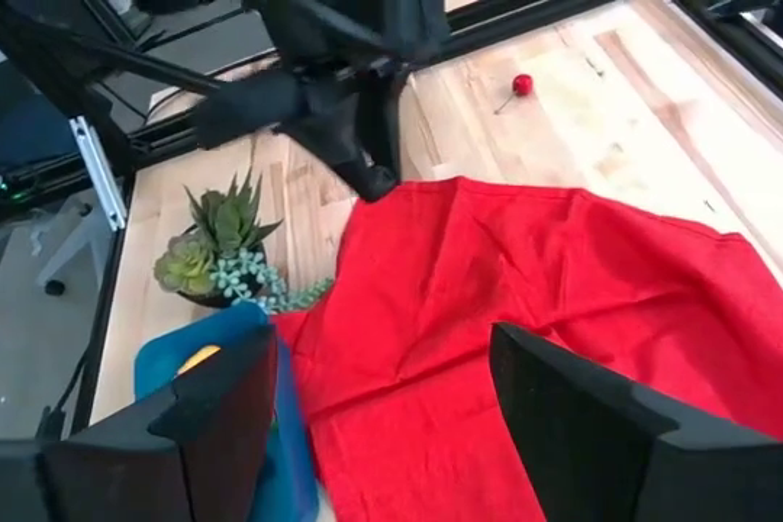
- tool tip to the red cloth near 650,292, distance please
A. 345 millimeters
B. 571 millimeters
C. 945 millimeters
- A.
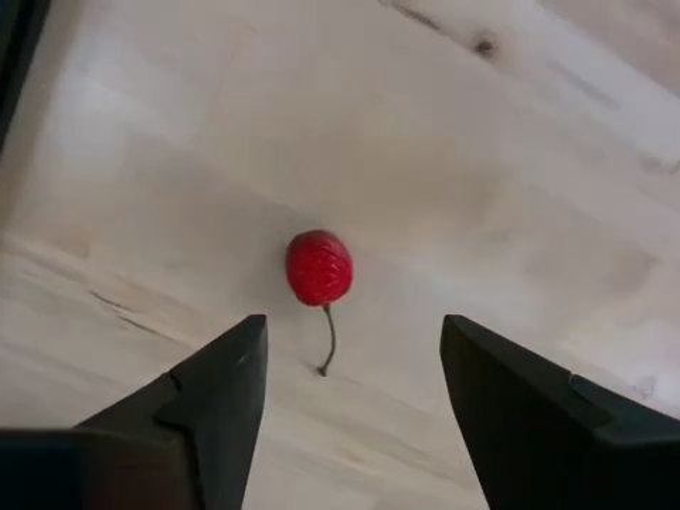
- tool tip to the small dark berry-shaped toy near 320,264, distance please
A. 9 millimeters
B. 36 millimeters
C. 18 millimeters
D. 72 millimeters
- B.
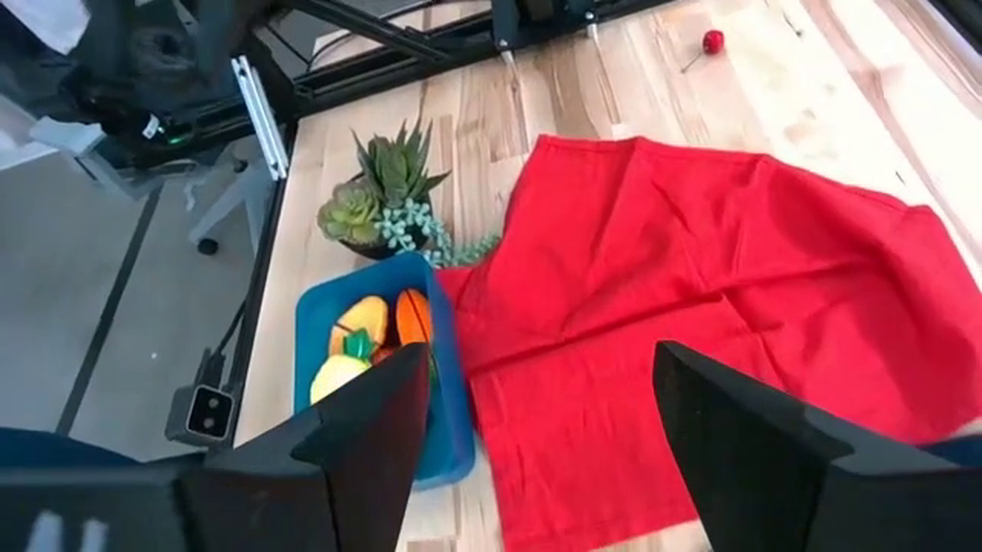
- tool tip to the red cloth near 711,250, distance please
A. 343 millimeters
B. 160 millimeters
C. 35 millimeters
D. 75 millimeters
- A.
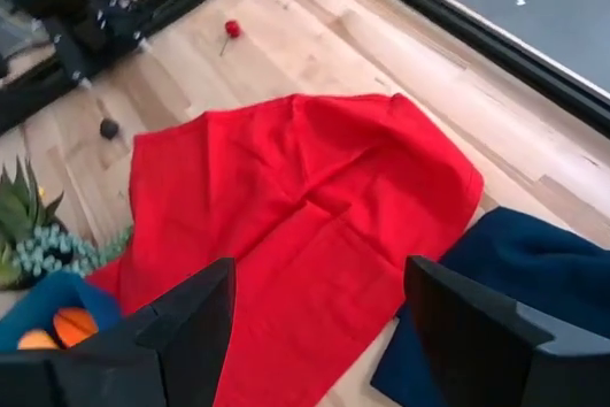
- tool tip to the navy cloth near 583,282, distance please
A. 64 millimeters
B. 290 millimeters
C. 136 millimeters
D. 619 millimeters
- B.
